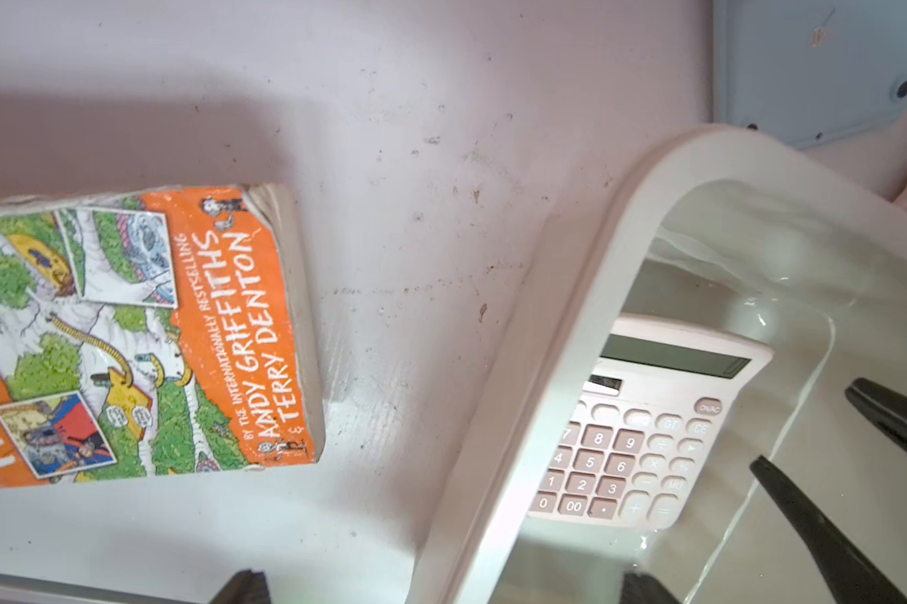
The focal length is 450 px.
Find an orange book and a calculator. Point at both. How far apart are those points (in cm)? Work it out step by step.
Orange book: pixel (82, 339), depth ≈ 19.0 cm
Calculator: pixel (667, 381), depth ≈ 26.0 cm
Difference in the image plane ≈ 28.1 cm
Depth difference = 26.0 - 19.0 = 7.0 cm
Distance = √(difference in the image plane² + depth difference²) = √(28.1² + 7.0²) = 29.0 cm
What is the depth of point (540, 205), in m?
0.255
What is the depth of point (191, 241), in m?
0.182
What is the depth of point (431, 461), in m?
0.293
